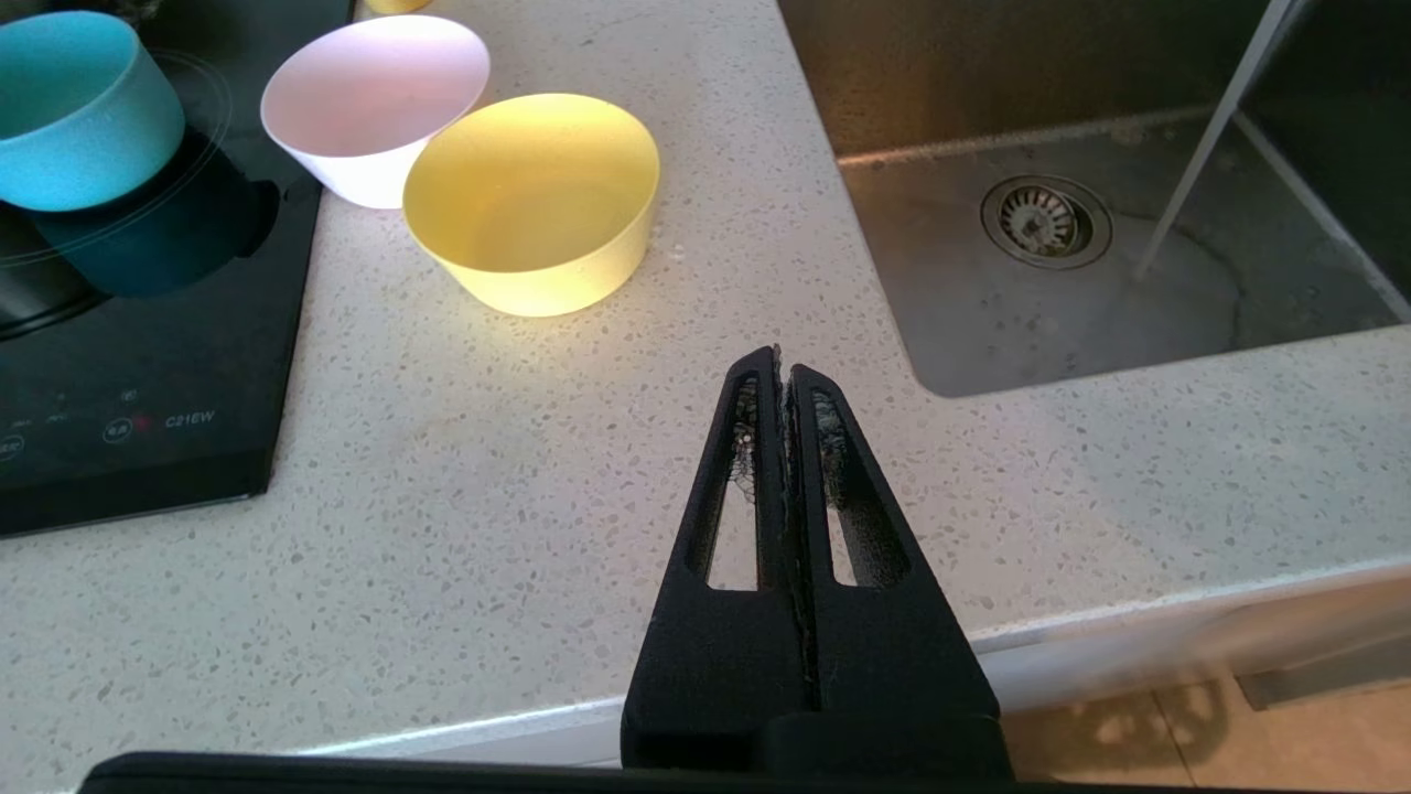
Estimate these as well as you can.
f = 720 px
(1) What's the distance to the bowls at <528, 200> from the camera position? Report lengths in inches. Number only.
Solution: 15.2
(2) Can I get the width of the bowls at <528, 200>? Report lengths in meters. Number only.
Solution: 0.117
